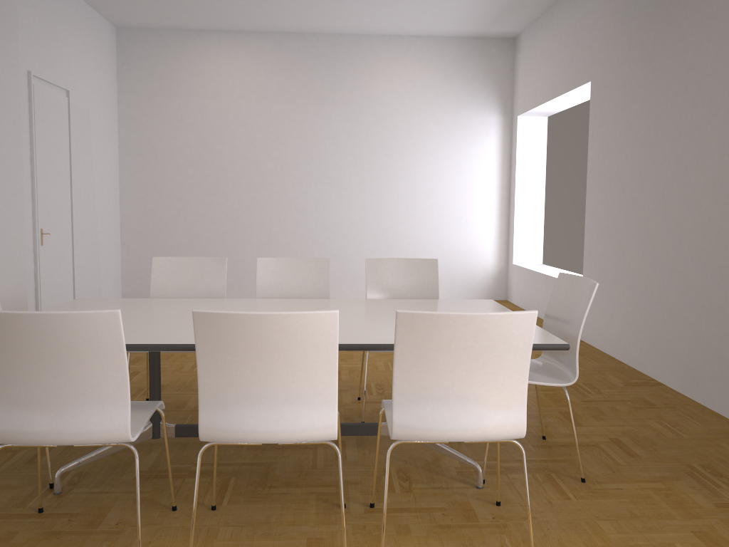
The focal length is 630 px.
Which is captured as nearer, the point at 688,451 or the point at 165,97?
the point at 688,451

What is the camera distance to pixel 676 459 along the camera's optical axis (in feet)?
10.5

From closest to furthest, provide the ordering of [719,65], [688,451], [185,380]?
[688,451] < [719,65] < [185,380]

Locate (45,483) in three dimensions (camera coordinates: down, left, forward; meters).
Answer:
(1.01, 1.44, 2.85)

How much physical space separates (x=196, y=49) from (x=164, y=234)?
2.44 meters

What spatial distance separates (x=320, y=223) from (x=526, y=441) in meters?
5.42

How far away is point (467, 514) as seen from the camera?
2.61 m

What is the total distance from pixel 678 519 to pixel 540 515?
0.56 m

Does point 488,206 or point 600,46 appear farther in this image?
point 488,206

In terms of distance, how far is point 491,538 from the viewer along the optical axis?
2426 millimetres

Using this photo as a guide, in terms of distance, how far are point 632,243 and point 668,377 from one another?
3.67 feet

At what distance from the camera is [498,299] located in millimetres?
8657

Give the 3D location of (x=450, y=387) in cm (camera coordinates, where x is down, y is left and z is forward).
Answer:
(43, -29, 215)

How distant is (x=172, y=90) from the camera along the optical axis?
8179mm

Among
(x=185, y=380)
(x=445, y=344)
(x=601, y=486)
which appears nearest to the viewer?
(x=445, y=344)

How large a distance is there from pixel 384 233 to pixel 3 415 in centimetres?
662

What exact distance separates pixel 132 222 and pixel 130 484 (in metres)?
5.99

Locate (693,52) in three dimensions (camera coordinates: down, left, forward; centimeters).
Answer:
(-140, -221, 424)

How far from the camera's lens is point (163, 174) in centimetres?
827

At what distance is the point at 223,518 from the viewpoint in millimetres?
2557

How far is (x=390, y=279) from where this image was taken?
410 cm

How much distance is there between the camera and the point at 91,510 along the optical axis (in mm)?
2609

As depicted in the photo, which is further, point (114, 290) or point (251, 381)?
point (114, 290)
